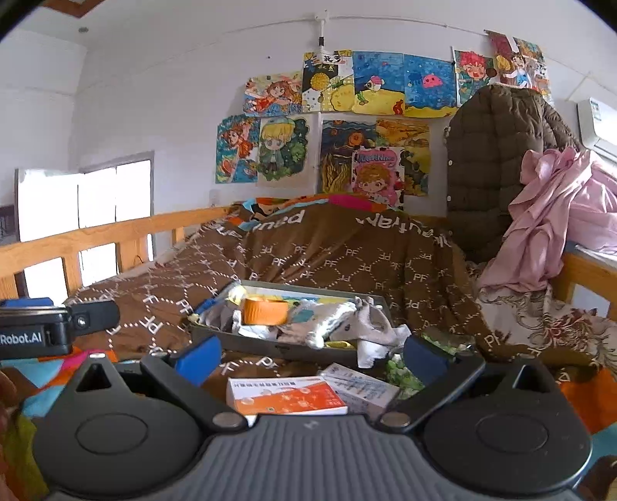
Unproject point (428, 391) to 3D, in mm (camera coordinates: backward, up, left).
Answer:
(-65, -33, -30)

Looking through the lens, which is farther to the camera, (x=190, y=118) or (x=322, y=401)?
(x=190, y=118)

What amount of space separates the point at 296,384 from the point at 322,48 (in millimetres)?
1508

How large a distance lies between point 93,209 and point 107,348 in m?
2.04

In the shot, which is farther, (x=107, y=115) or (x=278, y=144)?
(x=107, y=115)

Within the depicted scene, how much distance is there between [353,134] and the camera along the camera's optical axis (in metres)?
1.24

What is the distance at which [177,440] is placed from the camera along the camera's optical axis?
4.5 cm

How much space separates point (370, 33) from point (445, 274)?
128.1cm

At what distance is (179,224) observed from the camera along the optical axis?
0.90 meters

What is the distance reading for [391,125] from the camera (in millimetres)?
1190

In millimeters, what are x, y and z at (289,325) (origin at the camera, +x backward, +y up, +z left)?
(-482, -100, 39)

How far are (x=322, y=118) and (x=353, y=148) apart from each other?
0.712ft

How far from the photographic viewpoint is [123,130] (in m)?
1.49

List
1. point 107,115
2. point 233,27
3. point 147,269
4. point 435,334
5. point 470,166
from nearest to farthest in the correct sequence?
point 435,334 < point 147,269 < point 470,166 < point 233,27 < point 107,115

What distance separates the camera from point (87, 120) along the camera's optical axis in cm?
154.4

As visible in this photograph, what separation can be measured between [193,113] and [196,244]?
3.370 feet

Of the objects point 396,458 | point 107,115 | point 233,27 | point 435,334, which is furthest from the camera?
point 107,115

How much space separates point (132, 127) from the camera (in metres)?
1.47

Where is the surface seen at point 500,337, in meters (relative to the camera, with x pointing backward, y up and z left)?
(-0.440, -0.133, -0.354)

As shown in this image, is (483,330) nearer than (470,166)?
Yes

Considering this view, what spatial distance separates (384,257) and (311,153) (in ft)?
2.47

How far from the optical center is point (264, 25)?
3.828 ft

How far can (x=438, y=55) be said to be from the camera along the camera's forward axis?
3.428 ft
